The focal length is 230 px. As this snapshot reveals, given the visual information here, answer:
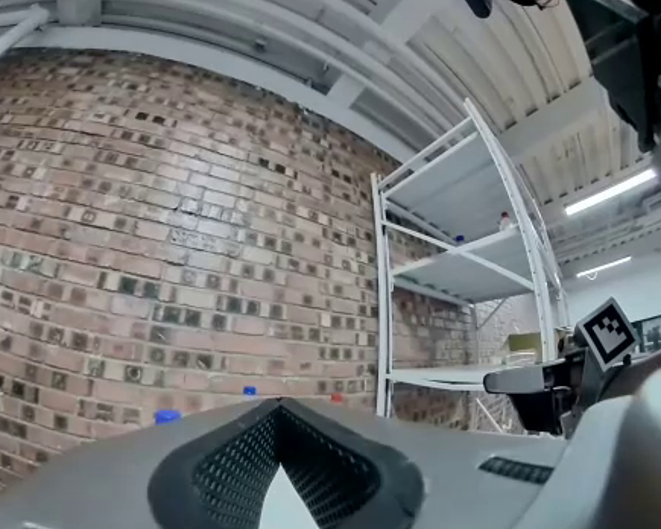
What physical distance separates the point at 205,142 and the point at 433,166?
97.7 cm

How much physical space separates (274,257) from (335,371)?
1.583ft

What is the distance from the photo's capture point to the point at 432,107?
1.386 metres

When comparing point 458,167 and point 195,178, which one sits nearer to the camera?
point 195,178

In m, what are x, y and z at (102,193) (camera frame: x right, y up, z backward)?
(-0.713, 0.246, -0.504)

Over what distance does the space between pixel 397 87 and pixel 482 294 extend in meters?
1.361

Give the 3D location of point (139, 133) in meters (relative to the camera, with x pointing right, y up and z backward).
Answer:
(-0.694, 0.522, -0.622)

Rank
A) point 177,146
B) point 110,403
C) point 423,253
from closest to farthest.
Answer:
point 110,403 → point 177,146 → point 423,253

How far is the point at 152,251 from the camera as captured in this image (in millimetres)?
565

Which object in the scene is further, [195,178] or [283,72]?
[283,72]

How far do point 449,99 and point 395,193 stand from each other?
1.025 meters

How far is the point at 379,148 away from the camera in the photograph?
150.8 centimetres

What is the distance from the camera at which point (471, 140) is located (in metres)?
0.841

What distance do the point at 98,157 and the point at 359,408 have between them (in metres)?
1.369

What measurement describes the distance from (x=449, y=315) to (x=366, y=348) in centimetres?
76.1

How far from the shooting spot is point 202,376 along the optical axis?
55.2 cm

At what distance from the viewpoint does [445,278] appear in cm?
111.1

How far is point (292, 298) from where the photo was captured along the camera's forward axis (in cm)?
80.1

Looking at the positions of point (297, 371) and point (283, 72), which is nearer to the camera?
point (297, 371)

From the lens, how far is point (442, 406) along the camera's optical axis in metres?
1.167

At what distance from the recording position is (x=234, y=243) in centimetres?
73.3

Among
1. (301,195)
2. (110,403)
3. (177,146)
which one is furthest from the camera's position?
(301,195)

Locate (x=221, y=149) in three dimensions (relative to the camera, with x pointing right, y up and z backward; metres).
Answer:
(-0.421, 0.473, -0.808)
